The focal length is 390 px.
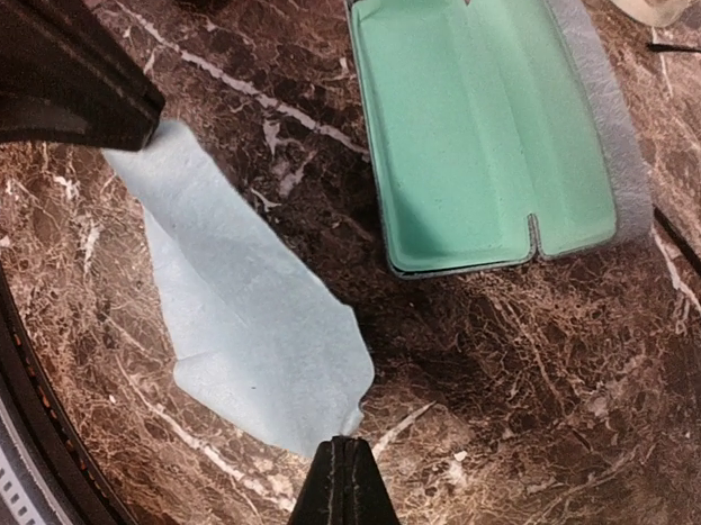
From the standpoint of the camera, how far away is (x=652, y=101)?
0.175 m

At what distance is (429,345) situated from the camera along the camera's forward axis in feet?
0.558

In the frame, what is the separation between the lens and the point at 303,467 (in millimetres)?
167

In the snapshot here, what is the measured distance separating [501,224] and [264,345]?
0.126m

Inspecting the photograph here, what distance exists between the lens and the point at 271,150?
0.187 metres

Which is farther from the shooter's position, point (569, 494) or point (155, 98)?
point (569, 494)

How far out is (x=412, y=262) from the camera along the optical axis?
0.527 ft

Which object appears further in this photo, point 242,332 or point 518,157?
point 518,157

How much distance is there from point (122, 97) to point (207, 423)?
0.157m

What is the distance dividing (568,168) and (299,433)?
0.459 ft

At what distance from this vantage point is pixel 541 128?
0.497 feet

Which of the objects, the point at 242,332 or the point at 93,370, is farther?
the point at 93,370

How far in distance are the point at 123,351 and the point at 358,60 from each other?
19.8 cm

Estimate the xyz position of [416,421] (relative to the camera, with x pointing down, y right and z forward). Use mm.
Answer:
(73, 31, 166)

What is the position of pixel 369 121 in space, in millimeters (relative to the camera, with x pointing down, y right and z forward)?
(-64, 9, 168)

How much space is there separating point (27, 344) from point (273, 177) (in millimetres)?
197

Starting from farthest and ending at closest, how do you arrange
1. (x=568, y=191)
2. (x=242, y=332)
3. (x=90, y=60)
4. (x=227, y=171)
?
(x=227, y=171) > (x=568, y=191) > (x=242, y=332) > (x=90, y=60)

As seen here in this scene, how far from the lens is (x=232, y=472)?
0.168 metres

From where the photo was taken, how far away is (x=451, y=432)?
164mm

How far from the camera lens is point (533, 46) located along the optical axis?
0.465 feet

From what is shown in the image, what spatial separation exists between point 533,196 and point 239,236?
0.417 ft

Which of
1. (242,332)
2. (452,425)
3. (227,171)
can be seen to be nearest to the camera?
(242,332)

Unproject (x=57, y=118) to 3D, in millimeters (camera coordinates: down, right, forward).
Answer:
(-31, -64, 63)
